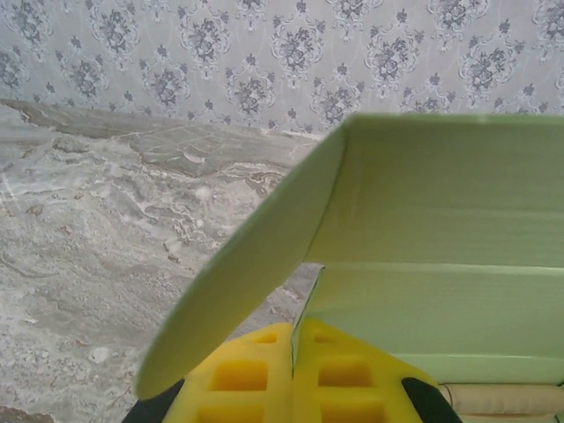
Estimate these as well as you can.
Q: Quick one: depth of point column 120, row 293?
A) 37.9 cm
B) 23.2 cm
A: B
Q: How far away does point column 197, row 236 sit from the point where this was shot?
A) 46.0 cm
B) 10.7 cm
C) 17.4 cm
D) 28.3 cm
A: D
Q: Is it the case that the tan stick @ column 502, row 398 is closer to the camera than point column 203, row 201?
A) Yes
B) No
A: A
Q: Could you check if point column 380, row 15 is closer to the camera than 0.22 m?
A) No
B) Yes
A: A
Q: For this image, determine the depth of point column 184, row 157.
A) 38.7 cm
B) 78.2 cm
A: A
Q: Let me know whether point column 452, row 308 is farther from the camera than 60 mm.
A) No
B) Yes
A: B
